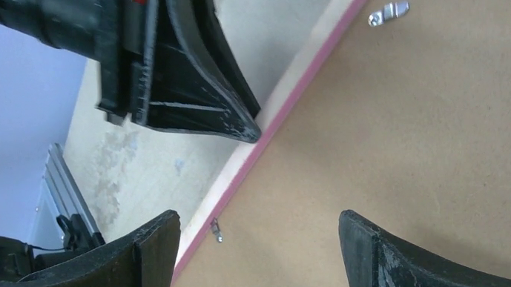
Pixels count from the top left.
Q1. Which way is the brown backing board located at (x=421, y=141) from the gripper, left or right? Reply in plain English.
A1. Right, that's it.

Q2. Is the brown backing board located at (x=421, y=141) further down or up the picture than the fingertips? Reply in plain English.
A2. In the picture, the brown backing board located at (x=421, y=141) appears further up.

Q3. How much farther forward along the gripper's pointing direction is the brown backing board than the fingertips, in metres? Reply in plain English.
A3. 0.049 m more.

